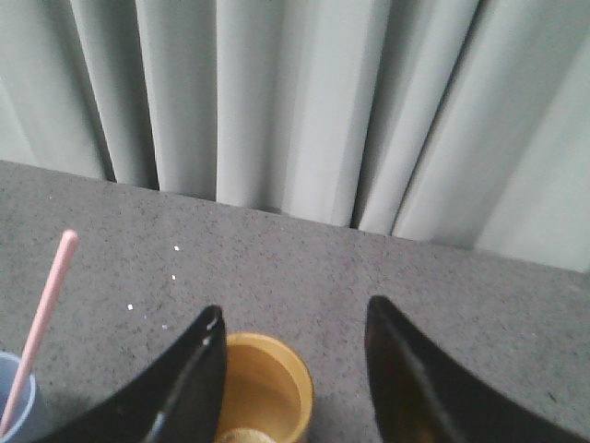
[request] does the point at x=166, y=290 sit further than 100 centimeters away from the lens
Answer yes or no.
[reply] No
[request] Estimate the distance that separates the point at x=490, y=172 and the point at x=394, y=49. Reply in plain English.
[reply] Looks like 18.7 centimeters.
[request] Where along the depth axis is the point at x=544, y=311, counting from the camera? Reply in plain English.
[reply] About 50.4 centimeters.
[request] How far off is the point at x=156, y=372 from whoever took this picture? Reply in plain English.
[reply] Estimated at 8.1 centimeters.
